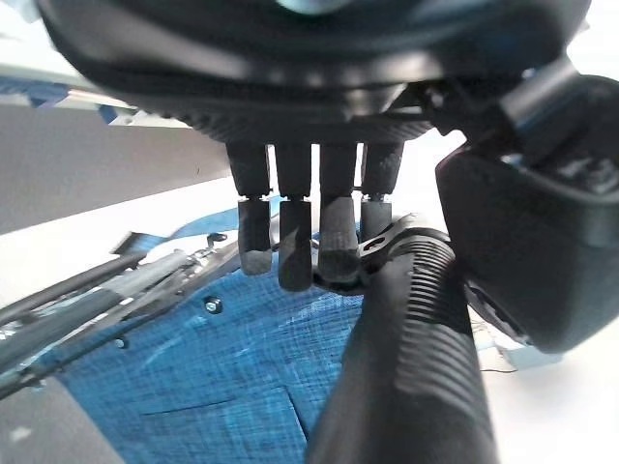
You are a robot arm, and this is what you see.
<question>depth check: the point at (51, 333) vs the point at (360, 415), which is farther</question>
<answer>the point at (51, 333)</answer>
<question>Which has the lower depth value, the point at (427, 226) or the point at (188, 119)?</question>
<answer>the point at (188, 119)</answer>
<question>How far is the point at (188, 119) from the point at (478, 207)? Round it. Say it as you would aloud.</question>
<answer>six centimetres</answer>
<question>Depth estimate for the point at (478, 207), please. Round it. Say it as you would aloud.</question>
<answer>six centimetres</answer>
